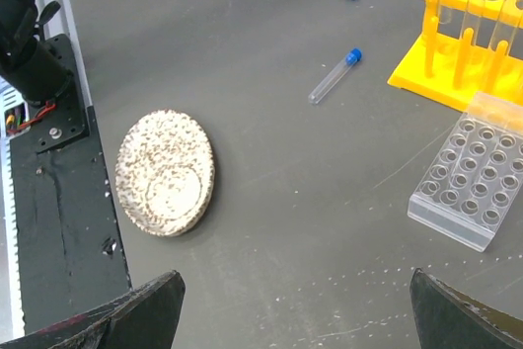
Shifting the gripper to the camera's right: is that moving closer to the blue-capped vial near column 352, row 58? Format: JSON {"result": "yes"}
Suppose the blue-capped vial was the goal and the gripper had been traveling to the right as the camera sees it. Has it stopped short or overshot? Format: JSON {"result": "stopped short"}
